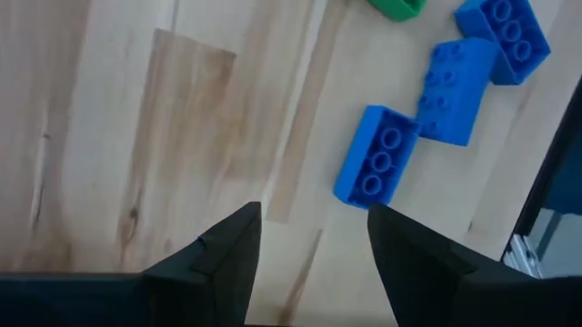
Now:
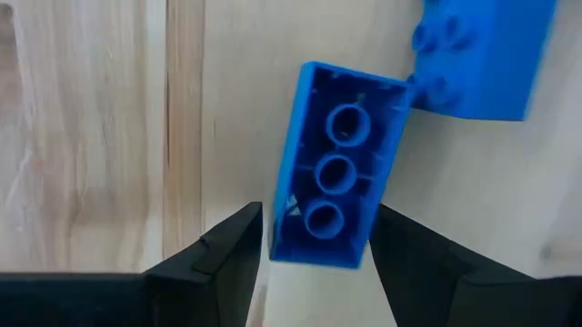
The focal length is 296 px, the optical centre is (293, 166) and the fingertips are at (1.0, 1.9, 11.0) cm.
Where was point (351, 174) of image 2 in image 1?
[388, 163]
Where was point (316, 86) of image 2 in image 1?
[382, 119]
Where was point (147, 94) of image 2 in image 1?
[287, 109]
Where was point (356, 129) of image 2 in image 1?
[394, 141]
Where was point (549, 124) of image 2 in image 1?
[478, 148]
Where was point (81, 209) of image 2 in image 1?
[233, 167]
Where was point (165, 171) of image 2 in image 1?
[286, 148]
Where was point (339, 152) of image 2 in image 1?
[385, 151]
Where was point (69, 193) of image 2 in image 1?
[230, 157]
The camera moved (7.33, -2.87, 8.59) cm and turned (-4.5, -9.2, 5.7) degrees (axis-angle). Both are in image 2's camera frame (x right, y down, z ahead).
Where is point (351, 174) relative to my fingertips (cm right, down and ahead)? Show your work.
Same point in image 1: (388, 163)
Lens distortion: small
With the camera's turn undone = (388, 163) rotated by (4.5, 9.2, -5.7) degrees = (442, 126)
Shift in x = 442 − 351 = 91 px
Pixels from centre = 442 − 293 = 149 px
Depth = (focal length × move right − pixels from centre × move ahead) / shift = (296 × 7.33 − 149 × 8.59) / 91 = (2169.68 − 1279.91) / 91 = 889.77 / 91 = 9.8 cm
Right of the camera = (x − centre x) × depth / focal length = (351 − 293) × 9.8 / 296 = 1.9 cm
Down from the camera = (y − centre y) × depth / focal length = (174 − 166) × 9.8 / 296 = 0.3 cm
From the fingertips = (right, down, depth) − fingertips = (1.9, 0.3, 9.8) − (1.0, 1.9, 11.0) = (0.9, -1.6, -1.2) cm
Would closing now pinch that exact spot? no
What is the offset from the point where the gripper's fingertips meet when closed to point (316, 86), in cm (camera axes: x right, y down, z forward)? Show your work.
Same point in image 1: (382, 119)
Lens distortion: small
With the camera's turn undone = (382, 119) rotated by (4.5, 9.2, -5.7) degrees = (432, 79)
Shift in x = 432 − 316 = 116 px
Pixels from centre = 432 − 293 = 139 px
Depth = (focal length × move right − pixels from centre × move ahead) / shift = (296 × 7.33 − 139 × 8.59) / 116 = (2169.68 − 1194.01) / 116 = 975.67 / 116 = 8.4 cm
Right of the camera = (x − centre x) × depth / focal length = (316 − 293) × 8.4 / 296 = 0.7 cm
Down from the camera = (y − centre y) × depth / focal length = (86 − 166) × 8.4 / 296 = -2.3 cm
From the fingertips = (right, down, depth) − fingertips = (0.7, -2.3, 8.4) − (1.0, 1.9, 11.0) = (-0.3, -4.2, -2.6) cm
Would closing now pinch that exact spot? no
